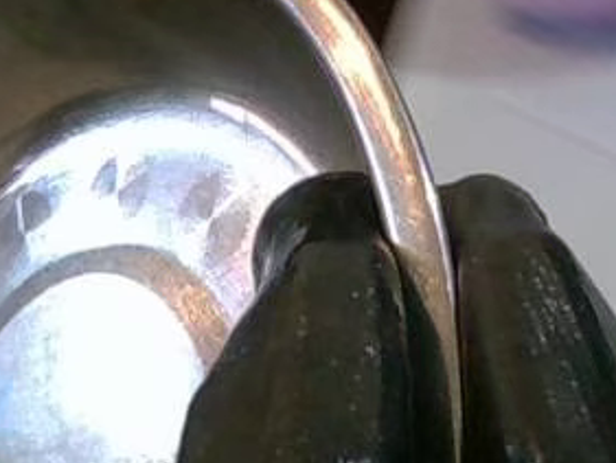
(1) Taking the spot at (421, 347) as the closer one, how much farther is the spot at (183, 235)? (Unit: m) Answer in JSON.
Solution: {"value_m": 0.07}
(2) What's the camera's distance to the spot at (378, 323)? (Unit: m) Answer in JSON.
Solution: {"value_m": 0.07}
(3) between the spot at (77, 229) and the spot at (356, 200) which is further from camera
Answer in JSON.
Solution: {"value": "spot at (77, 229)"}
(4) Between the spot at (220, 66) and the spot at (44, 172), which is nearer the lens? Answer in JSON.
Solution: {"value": "spot at (220, 66)"}
